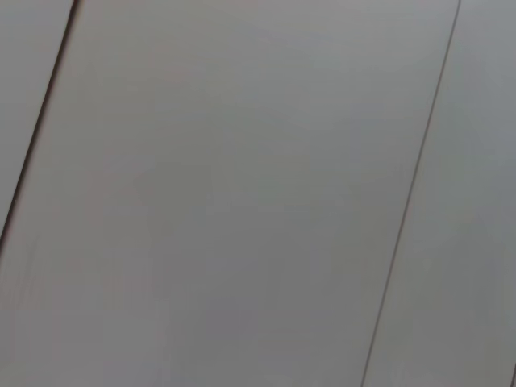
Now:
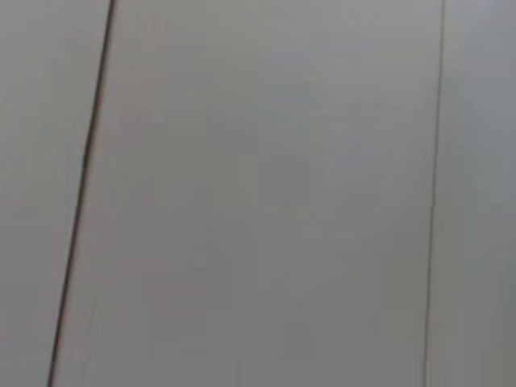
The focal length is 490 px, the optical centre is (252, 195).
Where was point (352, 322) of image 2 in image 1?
[320, 243]
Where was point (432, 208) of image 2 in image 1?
[421, 151]
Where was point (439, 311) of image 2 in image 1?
[407, 252]
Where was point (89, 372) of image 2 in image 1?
[50, 228]
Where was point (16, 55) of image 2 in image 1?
out of view
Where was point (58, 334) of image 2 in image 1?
[23, 184]
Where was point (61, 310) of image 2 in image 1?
[30, 161]
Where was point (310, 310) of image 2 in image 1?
[281, 221]
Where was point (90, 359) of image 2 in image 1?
[53, 216]
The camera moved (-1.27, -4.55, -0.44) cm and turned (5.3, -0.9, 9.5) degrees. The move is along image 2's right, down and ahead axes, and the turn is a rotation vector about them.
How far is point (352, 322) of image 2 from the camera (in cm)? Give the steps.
In image 1: (320, 243)
Lens distortion: small
With the camera's turn undone = (320, 243) rotated by (-5.3, 0.9, -9.5) degrees = (340, 276)
Parallax in y = 276 - 322 = -46 px
Pixels from centre = 276 - 195 = 81 px
Depth = (focal length * move down - pixels from centre * move ahead) / parallax = (490 * (-4.55) - 81 * (-0.44)) / (-46) = (-2229.5 - (-35.64)) / (-46) = -2193.86 / (-46) = 47.7 cm
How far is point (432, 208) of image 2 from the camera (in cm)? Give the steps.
In image 1: (421, 151)
Lens distortion: small
With the camera's turn undone = (421, 151) rotated by (-5.3, 0.9, -9.5) degrees = (423, 168)
Parallax in y = 168 - 208 = -40 px
Pixels from centre = 168 - 195 = -27 px
Depth = (focal length * move down - pixels from centre * move ahead) / parallax = (490 * (-4.55) - (-27) * (-0.44)) / (-40) = (-2229.5 - 11.88) / (-40) = -2241.38 / (-40) = 56.0 cm
